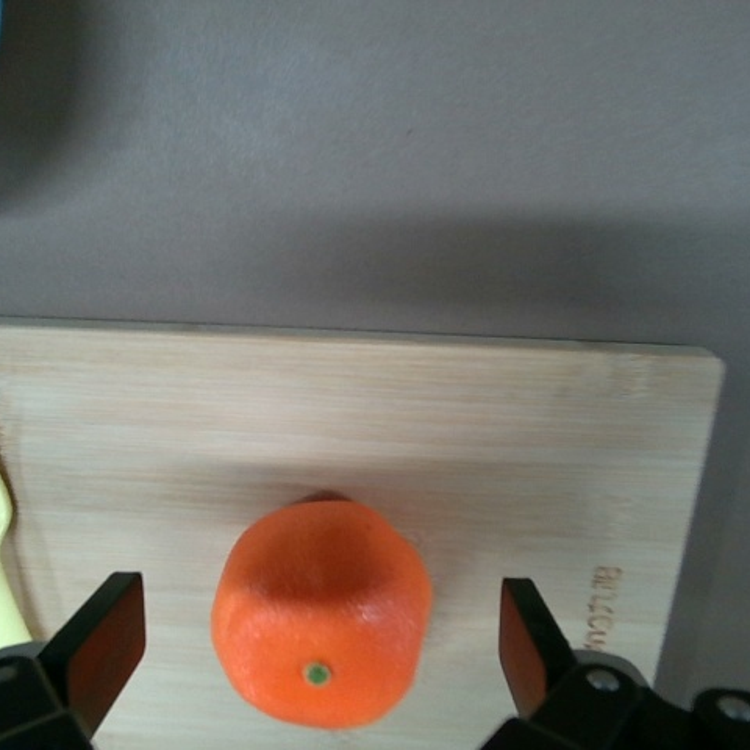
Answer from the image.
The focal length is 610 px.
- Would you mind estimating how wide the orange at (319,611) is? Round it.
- About 7 centimetres across.
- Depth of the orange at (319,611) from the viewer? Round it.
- Roughly 18 centimetres from the viewpoint.
